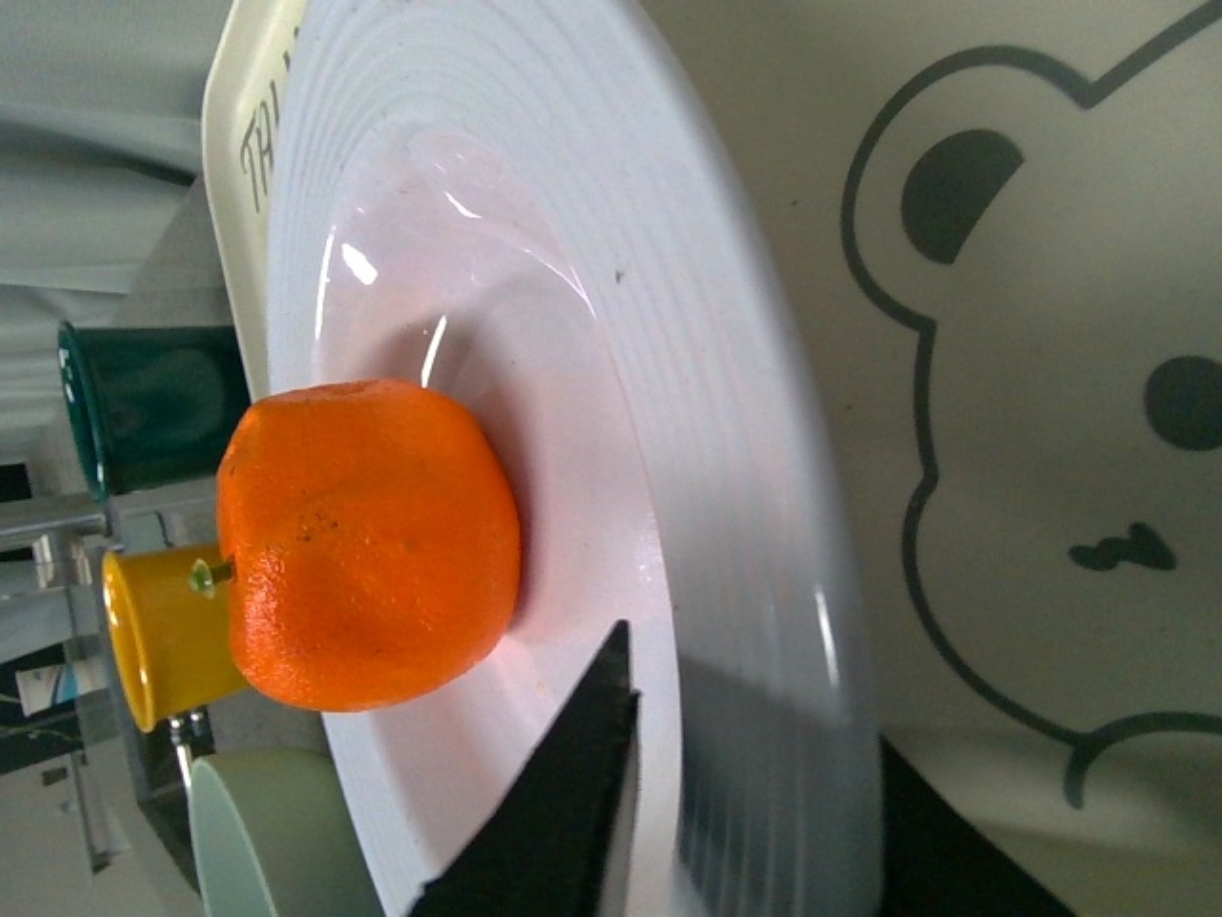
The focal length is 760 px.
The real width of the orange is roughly 57 mm.
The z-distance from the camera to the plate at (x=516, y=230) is 140 mm.
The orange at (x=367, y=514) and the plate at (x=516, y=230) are 61 mm apart.
